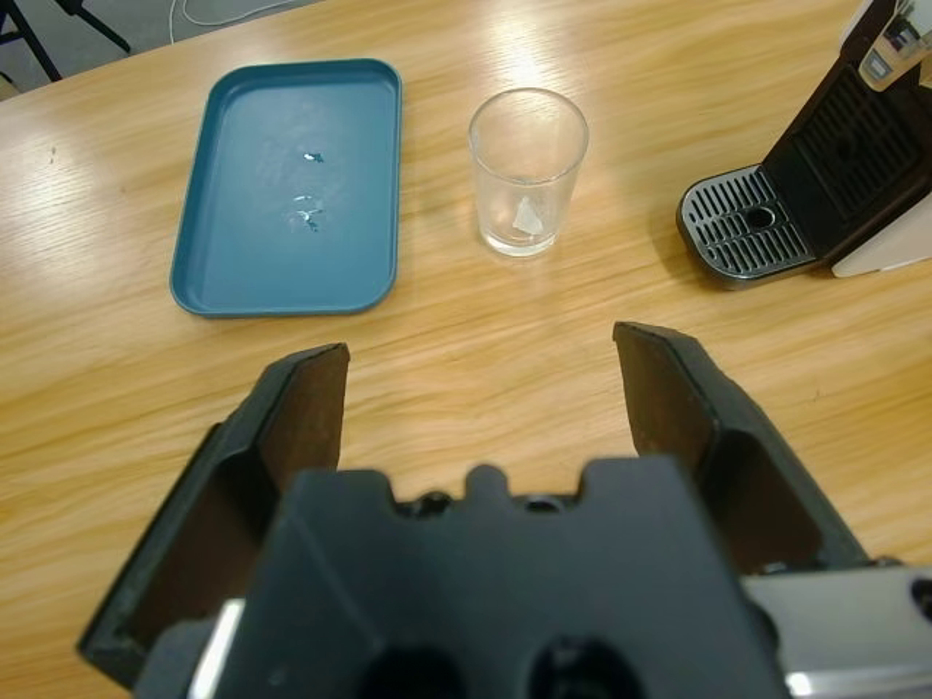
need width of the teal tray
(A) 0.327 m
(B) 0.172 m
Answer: (B) 0.172 m
